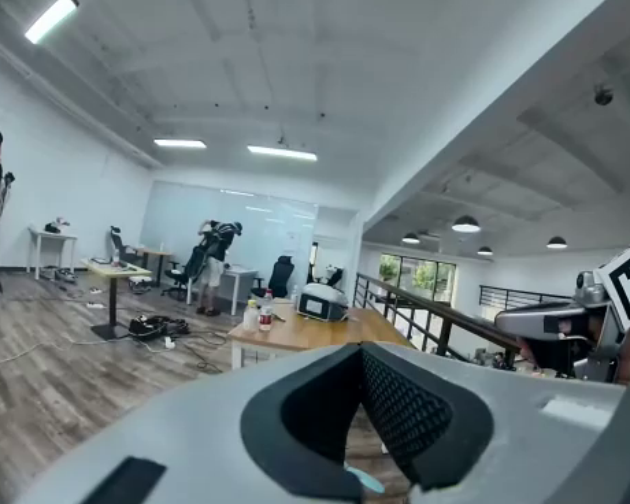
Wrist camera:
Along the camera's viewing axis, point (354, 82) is 250 centimeters out.
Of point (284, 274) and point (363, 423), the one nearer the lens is point (363, 423).
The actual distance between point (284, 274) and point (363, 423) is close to 303 centimeters.
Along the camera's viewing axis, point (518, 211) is 421 centimeters out.
